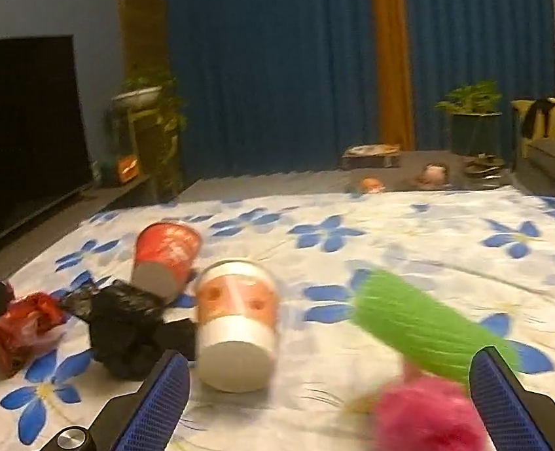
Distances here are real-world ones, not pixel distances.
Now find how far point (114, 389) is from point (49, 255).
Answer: 0.384 m
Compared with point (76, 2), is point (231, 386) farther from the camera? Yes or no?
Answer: no
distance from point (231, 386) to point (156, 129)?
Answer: 2.265 m
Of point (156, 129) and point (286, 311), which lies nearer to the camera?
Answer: point (286, 311)
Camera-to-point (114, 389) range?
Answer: 0.274 m
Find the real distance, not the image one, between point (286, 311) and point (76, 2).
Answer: 2.422 m
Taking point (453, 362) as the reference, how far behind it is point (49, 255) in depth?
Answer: 0.370 m
